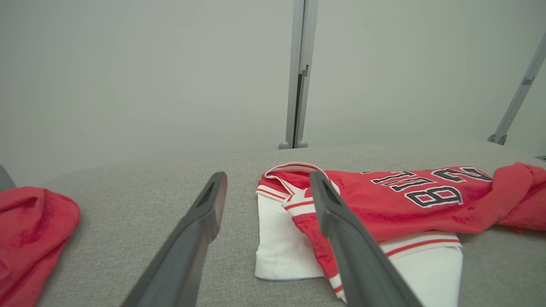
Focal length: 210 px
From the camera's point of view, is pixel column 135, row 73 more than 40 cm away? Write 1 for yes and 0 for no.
1

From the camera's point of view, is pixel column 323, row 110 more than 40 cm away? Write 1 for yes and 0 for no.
1

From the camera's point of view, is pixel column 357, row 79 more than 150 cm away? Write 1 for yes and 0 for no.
0

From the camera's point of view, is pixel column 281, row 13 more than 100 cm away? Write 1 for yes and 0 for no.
0

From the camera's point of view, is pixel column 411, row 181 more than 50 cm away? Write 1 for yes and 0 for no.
0

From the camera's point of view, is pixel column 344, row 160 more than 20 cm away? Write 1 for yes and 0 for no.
1

